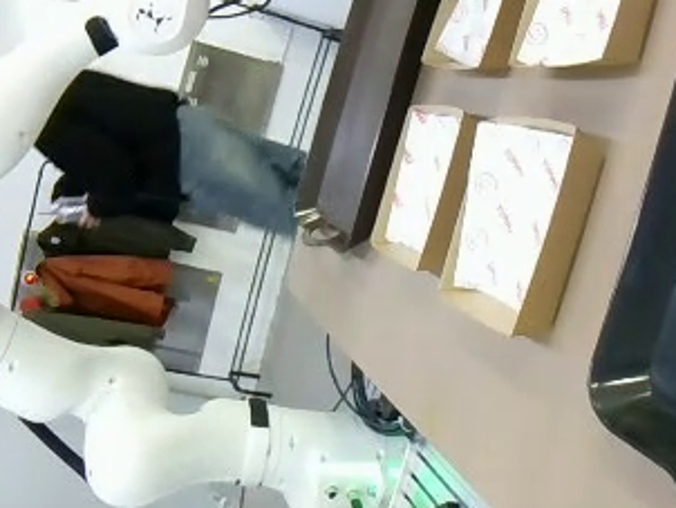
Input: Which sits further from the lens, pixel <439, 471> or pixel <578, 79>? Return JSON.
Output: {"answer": "pixel <439, 471>"}
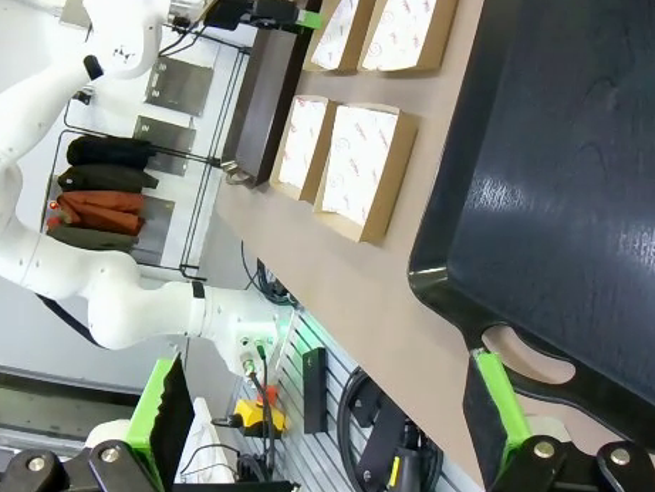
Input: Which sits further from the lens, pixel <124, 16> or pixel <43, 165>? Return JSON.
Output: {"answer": "pixel <43, 165>"}
